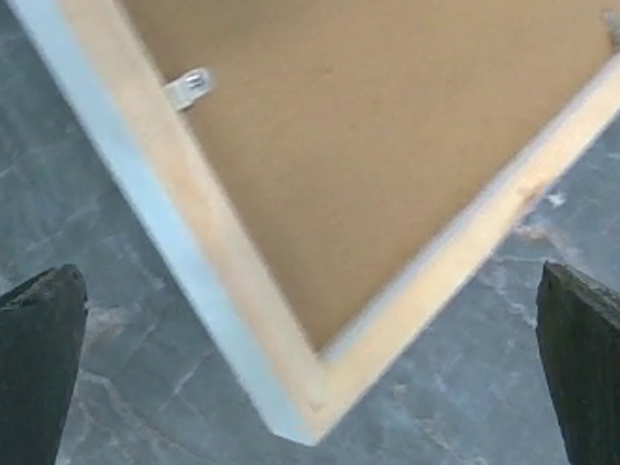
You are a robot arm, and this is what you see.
what is distance between point <444, 74> and point <296, 21>
Answer in inches. Format: JSON
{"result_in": 2.5}
what is distance between point <452, 357> and point <461, 259>
Answer in inches. Format: JSON
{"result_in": 3.9}
what is distance between point <310, 190> and point <493, 370>
Answer in inches. Format: JSON
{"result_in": 6.7}
Which is further off, point <493, 370> or point <296, 21>? Format: JSON
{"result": "point <493, 370>"}
